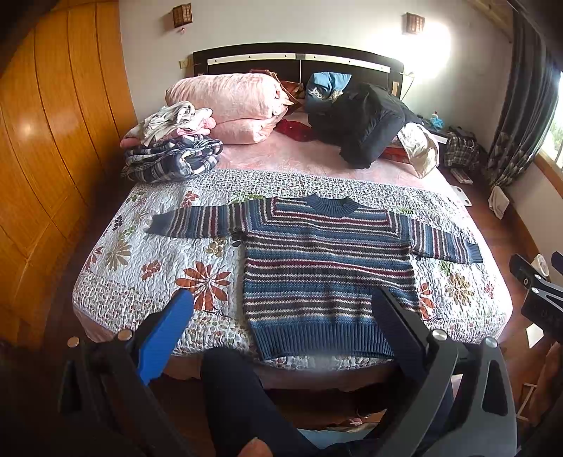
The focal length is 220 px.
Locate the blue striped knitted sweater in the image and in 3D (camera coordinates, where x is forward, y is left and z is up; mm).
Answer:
(327, 268), at (580, -122, -102)

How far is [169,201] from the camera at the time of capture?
79.3 cm

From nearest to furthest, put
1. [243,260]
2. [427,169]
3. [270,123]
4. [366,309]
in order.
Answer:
[366,309] → [243,260] → [427,169] → [270,123]

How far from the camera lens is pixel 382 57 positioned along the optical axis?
4.382 feet

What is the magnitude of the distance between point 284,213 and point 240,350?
1.499 feet

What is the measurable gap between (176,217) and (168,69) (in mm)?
1870

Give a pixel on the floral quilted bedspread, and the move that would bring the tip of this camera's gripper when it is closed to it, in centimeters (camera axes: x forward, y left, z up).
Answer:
[141,261], offset (47.7, 47.3, -6.6)

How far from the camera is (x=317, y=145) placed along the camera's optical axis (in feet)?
3.662

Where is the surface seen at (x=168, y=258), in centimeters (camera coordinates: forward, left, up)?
(61.2, 36.0, -8.8)

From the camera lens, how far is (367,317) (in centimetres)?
49.5

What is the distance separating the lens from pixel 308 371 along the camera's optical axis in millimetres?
439

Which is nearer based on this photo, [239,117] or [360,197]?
[360,197]

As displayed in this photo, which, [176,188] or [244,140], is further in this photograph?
[244,140]

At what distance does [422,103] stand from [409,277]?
82.33 inches

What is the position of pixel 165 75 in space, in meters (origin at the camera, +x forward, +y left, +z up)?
(1.511, 1.176, 1.569)

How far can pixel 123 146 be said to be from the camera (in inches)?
32.87

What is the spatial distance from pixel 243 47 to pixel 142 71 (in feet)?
3.664

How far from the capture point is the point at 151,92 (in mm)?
1625

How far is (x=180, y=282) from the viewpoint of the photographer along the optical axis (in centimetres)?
56.1
